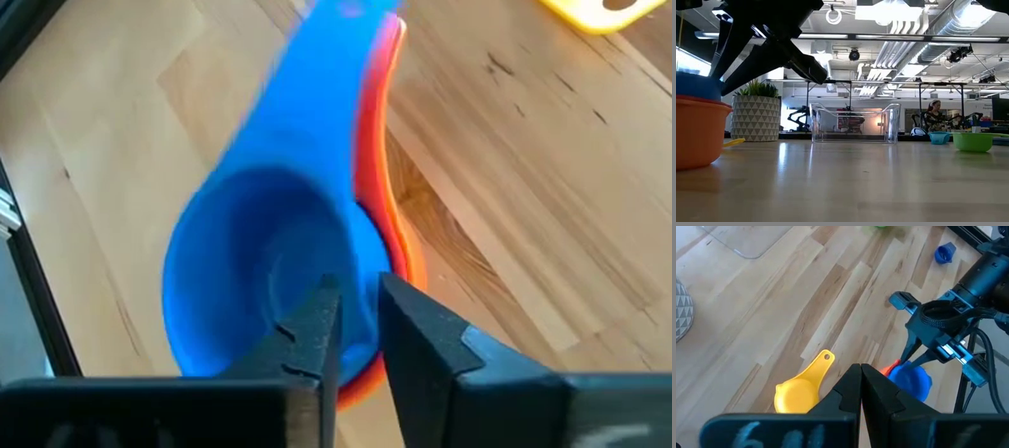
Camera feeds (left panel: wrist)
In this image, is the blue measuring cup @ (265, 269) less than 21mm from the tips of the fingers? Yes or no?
No
